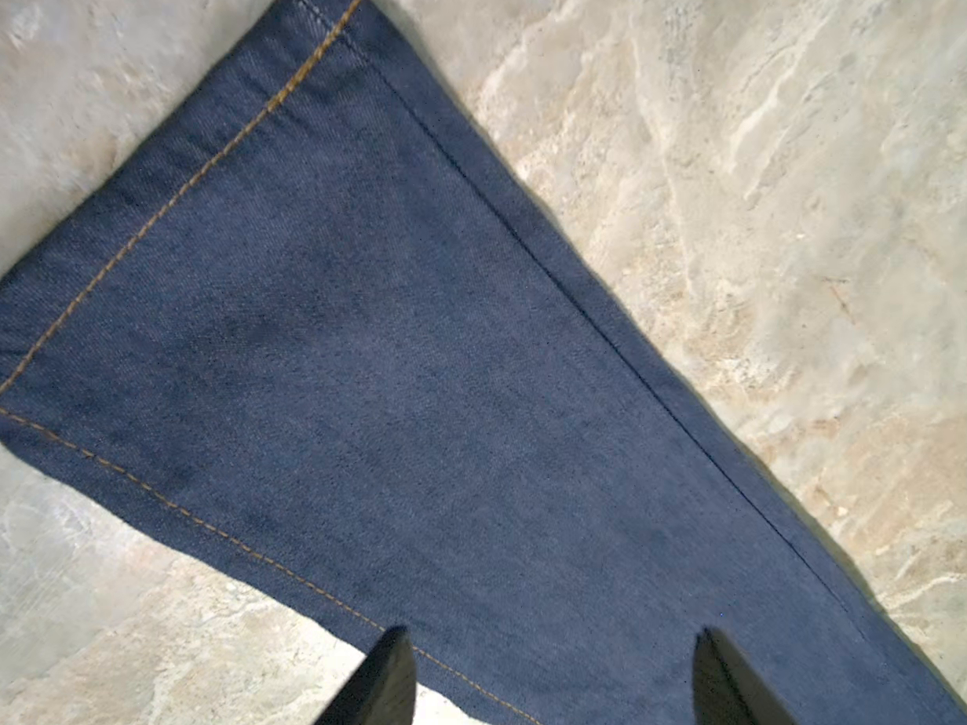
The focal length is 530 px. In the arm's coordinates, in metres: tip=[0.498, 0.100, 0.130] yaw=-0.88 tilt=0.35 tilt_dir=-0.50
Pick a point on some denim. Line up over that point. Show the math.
Denim: pixel (309, 350)
Where the gripper would land: (456, 386)
Offset right in the image: about -0.048 m
Offset up in the image: about 0.019 m
Image right, in the arm's axes = (cos(yaw), sin(yaw)) = (cos(-0.88), sin(-0.88)) = (0.637, -0.771)
Image up, in the arm's axes = (-sin(yaw), cos(yaw)) = (0.771, 0.637)
Move = offset right * image right + offset up * image up = -0.048 * (0.637, -0.771) + 0.019 * (0.771, 0.637) = (-0.016, 0.049) m
Goal = tip + move = (0.498, 0.100) + (-0.016, 0.049) = (0.482, 0.149) m
Length of the move = sqrt((-0.016)^2 + 0.049^2) = 0.052 m
Lined up to begin with (within 0.02 m)? 0.052 >= 0.02, so no
